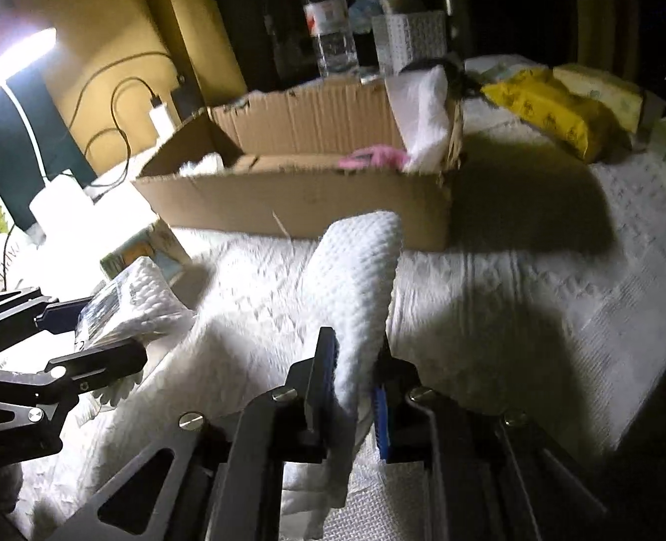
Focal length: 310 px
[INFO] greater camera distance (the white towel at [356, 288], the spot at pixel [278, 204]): spot at pixel [278, 204]
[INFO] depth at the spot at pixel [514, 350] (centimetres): 13.7
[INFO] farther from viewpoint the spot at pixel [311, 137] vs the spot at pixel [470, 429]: spot at pixel [311, 137]
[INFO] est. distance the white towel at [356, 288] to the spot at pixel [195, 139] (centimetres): 27.7
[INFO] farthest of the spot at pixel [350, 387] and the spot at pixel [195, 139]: spot at pixel [195, 139]
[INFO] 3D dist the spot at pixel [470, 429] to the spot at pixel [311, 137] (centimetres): 27.6
